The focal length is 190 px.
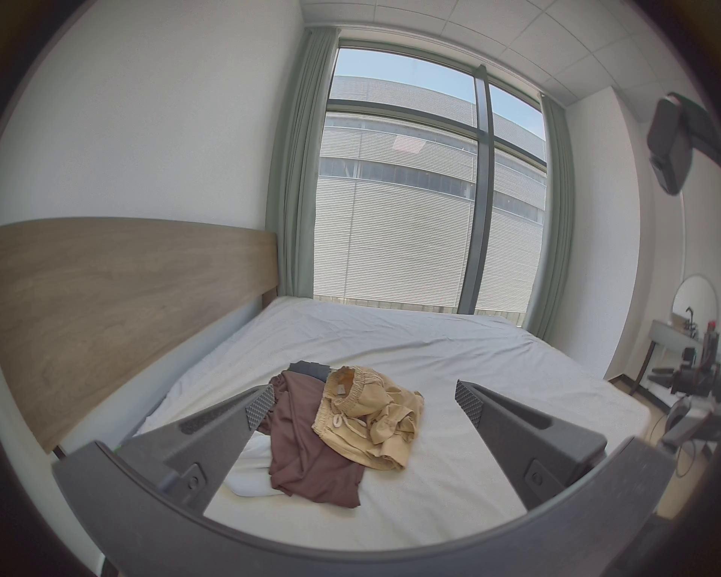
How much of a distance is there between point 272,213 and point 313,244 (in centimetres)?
38.3

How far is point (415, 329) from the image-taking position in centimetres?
111.9

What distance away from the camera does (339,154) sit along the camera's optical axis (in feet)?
4.525

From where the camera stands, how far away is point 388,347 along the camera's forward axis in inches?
33.98

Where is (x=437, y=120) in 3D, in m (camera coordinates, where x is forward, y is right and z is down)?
(1.250, 0.654, -1.416)

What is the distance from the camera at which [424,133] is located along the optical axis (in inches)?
53.24

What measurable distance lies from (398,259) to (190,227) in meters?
1.387

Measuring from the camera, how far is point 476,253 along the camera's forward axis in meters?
1.494

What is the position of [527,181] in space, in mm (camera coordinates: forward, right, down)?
(1364, 1625, -1044)

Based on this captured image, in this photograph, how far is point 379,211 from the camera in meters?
1.487

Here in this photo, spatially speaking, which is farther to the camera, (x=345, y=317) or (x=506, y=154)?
(x=506, y=154)

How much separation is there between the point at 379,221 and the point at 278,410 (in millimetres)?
1430

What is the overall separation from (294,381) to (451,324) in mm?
1114

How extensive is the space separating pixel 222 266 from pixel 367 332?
0.765 meters

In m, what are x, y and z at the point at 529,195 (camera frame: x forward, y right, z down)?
(1.387, 1.644, -0.898)

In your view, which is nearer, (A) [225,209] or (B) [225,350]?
(B) [225,350]

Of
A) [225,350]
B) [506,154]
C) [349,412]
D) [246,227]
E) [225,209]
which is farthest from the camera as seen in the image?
[506,154]

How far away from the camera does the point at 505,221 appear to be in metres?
1.436

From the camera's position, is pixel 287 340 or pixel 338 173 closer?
pixel 287 340

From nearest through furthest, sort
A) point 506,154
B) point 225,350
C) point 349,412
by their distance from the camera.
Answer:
point 349,412, point 225,350, point 506,154

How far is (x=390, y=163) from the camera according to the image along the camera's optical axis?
1407mm

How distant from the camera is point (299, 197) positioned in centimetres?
124.9

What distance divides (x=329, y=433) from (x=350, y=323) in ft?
2.434
